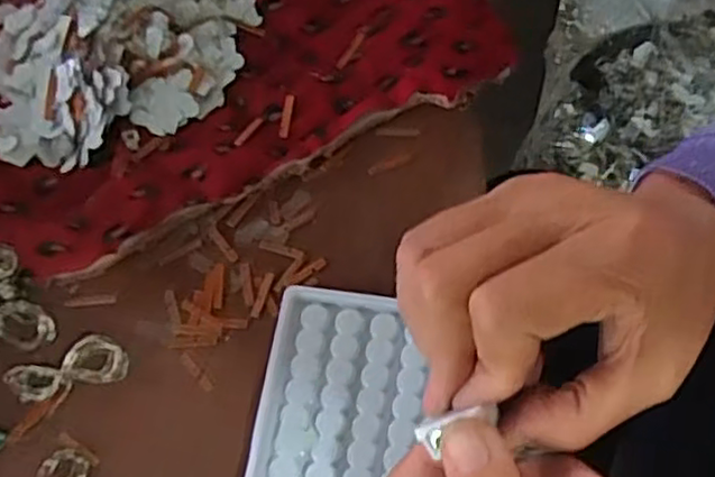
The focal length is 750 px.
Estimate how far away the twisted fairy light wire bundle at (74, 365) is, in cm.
33.3
